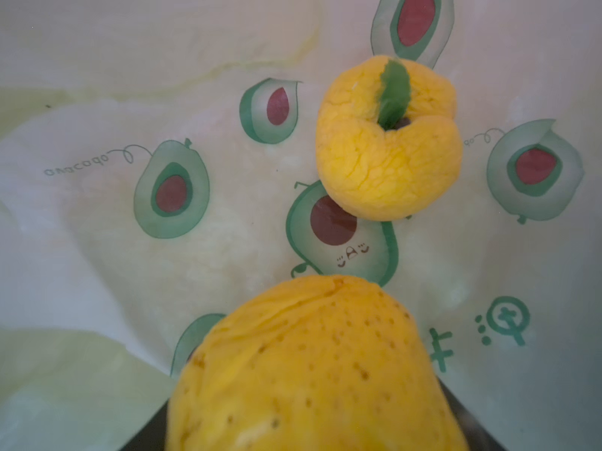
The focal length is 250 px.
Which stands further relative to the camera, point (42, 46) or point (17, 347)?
point (42, 46)

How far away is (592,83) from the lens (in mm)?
143

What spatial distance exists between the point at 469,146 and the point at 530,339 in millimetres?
103

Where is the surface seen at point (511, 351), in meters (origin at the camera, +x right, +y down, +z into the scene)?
(0.110, 0.062, 0.131)

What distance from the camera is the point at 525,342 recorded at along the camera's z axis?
0.131 metres

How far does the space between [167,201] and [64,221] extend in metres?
0.064

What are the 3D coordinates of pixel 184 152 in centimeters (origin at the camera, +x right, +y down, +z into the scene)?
(-7.1, -4.2, 15.7)

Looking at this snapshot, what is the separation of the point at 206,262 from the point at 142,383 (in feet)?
0.223

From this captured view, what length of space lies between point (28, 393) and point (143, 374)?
0.063m

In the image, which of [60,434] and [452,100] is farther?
[60,434]

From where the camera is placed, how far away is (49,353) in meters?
0.149

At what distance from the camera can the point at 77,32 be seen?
0.173m

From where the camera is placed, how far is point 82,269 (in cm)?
15.3

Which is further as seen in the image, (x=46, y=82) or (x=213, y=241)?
(x=46, y=82)

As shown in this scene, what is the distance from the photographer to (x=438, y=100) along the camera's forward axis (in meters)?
0.106

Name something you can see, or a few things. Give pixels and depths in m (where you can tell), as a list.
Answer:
- dotted yellow fruit (308, 371)
- round yellow fruit (386, 149): 0.100 m

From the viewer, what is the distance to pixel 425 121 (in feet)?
0.322

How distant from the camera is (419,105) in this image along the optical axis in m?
0.106
